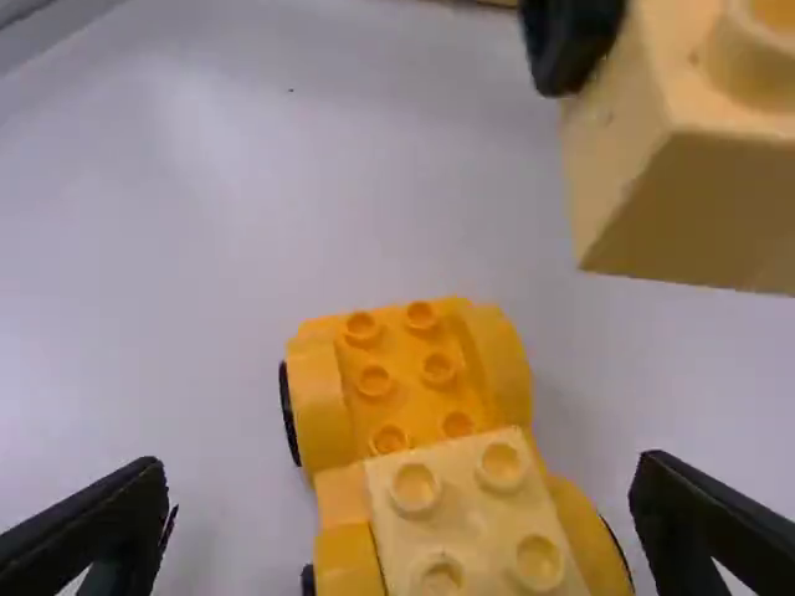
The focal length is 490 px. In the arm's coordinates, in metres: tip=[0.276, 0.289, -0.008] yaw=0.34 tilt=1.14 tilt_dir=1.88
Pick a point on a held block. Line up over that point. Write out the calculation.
Held block: pixel (695, 198)
Spot straight below the gripper: (402, 482)
Error right in the image: about 0.022 m
Error up in the image: about 0.001 m
Image right, in the arm's axes = (cos(yaw), sin(yaw)) = (cos(0.34), sin(0.34)) = (0.943, 0.333)
Image up, in the arm's axes = (-sin(yaw), cos(yaw)) = (-0.333, 0.943)
Move = error right * image right + error up * image up = 0.022 * (0.943, 0.333) + 0.001 * (-0.333, 0.943) = (0.020, 0.008) m
Target = tip + move = (0.276, 0.289) + (0.020, 0.008) = (0.296, 0.297) m
Distance to move = sqrt(0.020^2 + 0.008^2) = 0.022 m
Lined up before the move (within 0.02 m)? 0.022 >= 0.02, so no
